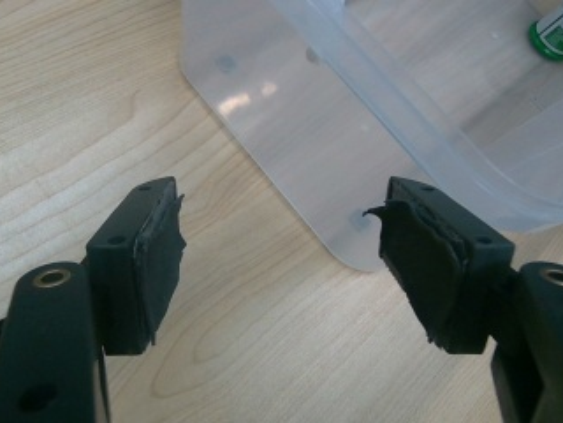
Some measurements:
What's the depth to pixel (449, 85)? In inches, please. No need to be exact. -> 11 in
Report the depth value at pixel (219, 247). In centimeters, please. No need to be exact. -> 19 cm
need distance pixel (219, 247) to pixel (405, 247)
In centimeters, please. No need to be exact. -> 11 cm
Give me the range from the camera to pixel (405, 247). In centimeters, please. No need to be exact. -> 10 cm
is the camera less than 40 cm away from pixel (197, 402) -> Yes
